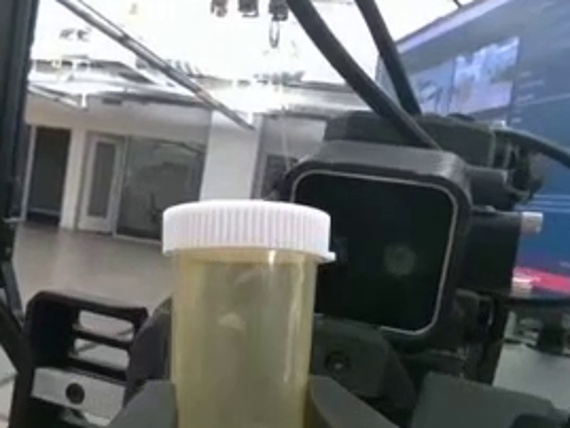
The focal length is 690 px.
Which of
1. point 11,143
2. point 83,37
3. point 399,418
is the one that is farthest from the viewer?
point 83,37

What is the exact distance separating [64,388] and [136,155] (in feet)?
16.347

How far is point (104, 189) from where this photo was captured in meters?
5.026

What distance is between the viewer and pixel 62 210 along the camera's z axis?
4.990m

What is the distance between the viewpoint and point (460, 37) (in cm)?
118.8

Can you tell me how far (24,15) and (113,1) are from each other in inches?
183.02

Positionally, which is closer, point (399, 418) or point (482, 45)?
point (399, 418)

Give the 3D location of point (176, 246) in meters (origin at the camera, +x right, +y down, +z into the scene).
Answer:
(-0.016, 0.005, 0.100)

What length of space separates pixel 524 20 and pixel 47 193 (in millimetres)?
4470

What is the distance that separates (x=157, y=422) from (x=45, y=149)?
17.082 ft

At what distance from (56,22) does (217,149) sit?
4.821 ft

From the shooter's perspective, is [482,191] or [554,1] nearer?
[482,191]

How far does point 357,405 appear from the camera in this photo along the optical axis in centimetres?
9.4

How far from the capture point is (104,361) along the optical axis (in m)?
0.206

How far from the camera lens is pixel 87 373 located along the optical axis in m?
0.204

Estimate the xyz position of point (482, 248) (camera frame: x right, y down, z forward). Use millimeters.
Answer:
(52, 10, 200)

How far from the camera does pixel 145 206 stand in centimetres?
506.5

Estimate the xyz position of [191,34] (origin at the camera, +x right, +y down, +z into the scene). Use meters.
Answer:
(-0.678, -1.251, 4.944)

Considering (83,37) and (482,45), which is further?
(83,37)

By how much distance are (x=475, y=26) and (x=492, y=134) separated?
37.34 inches

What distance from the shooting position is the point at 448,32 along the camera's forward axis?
4.082 feet

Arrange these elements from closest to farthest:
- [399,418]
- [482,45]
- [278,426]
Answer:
[278,426] → [399,418] → [482,45]

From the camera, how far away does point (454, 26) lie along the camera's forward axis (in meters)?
1.222
